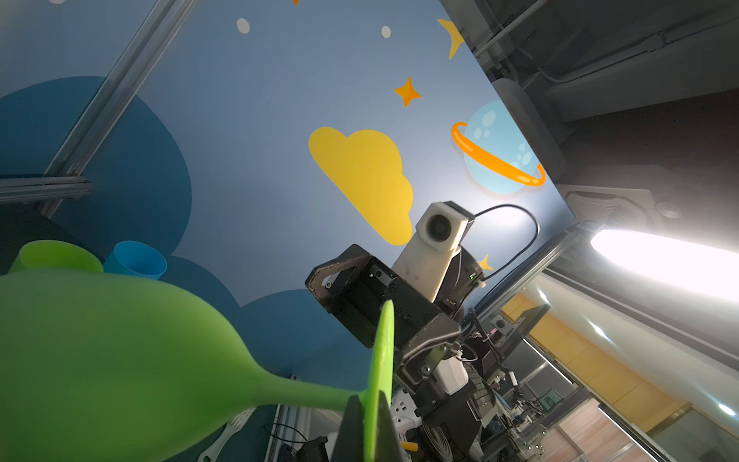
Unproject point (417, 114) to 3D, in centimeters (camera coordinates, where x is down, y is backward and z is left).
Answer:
(-32.7, -63.9, -13.2)

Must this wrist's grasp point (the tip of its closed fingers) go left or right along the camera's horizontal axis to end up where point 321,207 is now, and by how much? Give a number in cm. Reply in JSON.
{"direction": "left", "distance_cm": 11.3}

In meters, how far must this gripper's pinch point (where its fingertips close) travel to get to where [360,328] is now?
0.152

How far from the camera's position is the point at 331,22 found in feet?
1.855

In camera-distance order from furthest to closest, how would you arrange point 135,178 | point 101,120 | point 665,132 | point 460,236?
point 665,132, point 135,178, point 101,120, point 460,236

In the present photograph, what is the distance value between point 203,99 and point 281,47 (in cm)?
20.4

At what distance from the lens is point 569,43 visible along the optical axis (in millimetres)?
2360

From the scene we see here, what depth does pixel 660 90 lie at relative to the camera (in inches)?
66.93

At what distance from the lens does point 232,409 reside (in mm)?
102

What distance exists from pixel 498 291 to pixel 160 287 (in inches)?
33.59

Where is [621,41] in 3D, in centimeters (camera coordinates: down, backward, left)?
(-163.2, -210.8, -207.2)

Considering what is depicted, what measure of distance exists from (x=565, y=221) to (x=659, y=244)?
0.247 metres

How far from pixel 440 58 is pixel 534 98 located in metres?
2.497

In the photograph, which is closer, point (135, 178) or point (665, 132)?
point (135, 178)

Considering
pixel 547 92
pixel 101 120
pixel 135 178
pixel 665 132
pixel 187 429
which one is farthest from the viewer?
pixel 547 92

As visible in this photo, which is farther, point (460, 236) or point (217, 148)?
point (217, 148)

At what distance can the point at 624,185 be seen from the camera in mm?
2169

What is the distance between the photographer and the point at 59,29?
414mm

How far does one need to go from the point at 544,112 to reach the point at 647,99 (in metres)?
0.768

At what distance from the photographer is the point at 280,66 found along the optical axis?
579mm

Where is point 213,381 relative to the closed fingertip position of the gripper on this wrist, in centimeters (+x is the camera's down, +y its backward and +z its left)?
(-0.7, -0.5, 5.7)

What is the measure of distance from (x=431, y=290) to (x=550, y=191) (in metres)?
0.700

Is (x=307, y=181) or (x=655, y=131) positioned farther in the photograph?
(x=655, y=131)

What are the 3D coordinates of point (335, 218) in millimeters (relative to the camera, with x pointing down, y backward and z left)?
(-95, -694, 79)

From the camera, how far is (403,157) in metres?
0.667

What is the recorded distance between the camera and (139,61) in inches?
20.99

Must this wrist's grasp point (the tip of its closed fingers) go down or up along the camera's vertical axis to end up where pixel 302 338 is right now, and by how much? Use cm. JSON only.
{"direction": "down", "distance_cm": 18.0}
